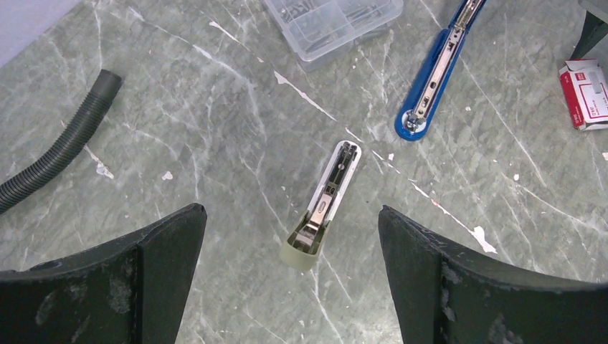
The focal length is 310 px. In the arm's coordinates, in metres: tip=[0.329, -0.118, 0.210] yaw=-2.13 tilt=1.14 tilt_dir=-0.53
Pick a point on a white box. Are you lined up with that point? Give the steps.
White box: pixel (581, 74)
Going straight down, the gripper lands at: (302, 228)
Gap right in the picture ≈ 0.317 m
Gap up in the picture ≈ 0.184 m
Picture right, in the arm's axes = (cos(yaw), sin(yaw)) = (cos(-2.13), sin(-2.13)) = (-0.531, -0.848)
Picture up, in the arm's axes = (-sin(yaw), cos(yaw)) = (0.848, -0.531)
Move = gap right · picture right + gap up · picture up = 0.317 · (-0.531, -0.848) + 0.184 · (0.848, -0.531) = (-0.012, -0.367) m
New position = tip + move = (0.329, -0.118) + (-0.012, -0.367) = (0.317, -0.485) m
Distance to move = √((-0.012)² + (-0.367)²) = 0.367 m
Lined up (within 0.02 m)? 0.367 ≥ 0.02, so no
